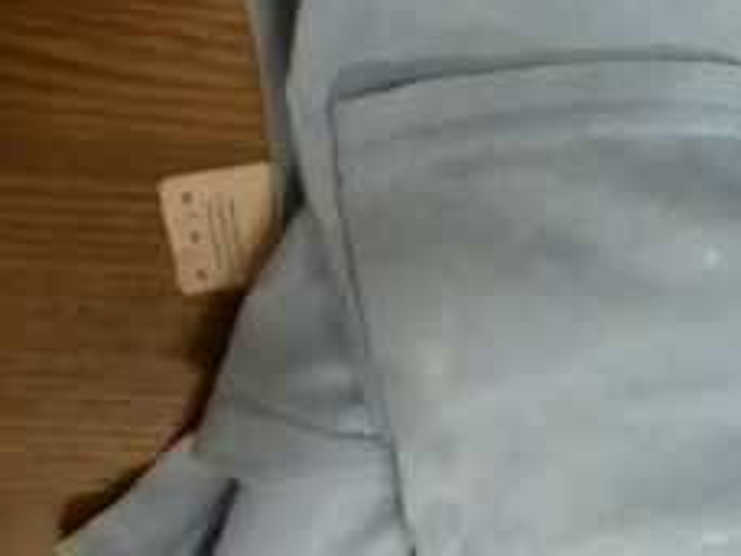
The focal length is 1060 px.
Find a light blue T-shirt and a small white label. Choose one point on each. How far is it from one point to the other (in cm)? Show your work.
Light blue T-shirt: pixel (726, 365), depth ≈ 23.0 cm
Small white label: pixel (219, 199), depth ≈ 22.3 cm
Gap across the image ≈ 11.5 cm
Depth gap = 23.0 - 22.3 = 0.7 cm
Distance = √(gap across the image² + depth gap²) = √(11.5² + 0.7²) = 11.5 cm
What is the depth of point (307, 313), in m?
0.22
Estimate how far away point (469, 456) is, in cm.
23.6
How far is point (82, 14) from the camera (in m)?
0.20
